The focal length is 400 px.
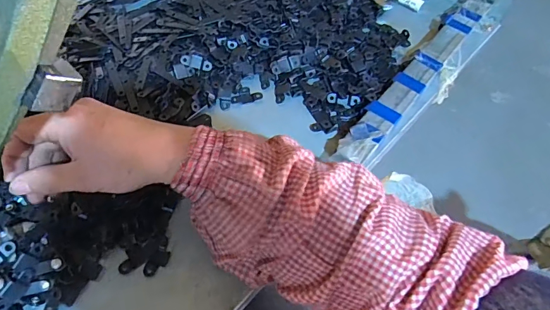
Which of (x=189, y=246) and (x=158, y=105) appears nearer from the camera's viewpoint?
(x=189, y=246)

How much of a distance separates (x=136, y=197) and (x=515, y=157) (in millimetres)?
1771

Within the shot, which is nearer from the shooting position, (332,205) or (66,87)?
(66,87)

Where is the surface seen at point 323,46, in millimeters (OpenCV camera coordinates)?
(56, -130, 468)

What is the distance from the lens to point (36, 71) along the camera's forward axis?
0.165 m

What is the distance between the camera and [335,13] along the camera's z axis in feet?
1.663

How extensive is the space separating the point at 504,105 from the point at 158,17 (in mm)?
1566

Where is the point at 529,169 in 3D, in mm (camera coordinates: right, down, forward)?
(1021, 50, 1715)

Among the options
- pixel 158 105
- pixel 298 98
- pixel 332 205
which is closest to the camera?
pixel 332 205

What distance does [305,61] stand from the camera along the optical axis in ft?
1.486

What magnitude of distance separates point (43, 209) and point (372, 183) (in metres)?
0.276

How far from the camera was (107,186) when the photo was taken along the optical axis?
10.78 inches

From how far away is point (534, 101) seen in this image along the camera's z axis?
159.5cm

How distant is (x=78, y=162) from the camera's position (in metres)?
0.269

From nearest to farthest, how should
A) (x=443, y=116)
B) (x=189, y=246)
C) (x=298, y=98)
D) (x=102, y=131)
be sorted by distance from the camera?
(x=102, y=131) < (x=189, y=246) < (x=298, y=98) < (x=443, y=116)

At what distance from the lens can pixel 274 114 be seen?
0.423 metres

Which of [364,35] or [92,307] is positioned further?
[364,35]

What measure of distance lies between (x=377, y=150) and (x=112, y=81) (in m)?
0.276

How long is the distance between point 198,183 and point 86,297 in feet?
0.440

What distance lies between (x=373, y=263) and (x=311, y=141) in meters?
0.156

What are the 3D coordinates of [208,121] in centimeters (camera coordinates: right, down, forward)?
(-7.0, -3.6, 40.4)

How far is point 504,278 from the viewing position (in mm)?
276

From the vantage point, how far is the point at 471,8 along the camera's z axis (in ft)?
1.726
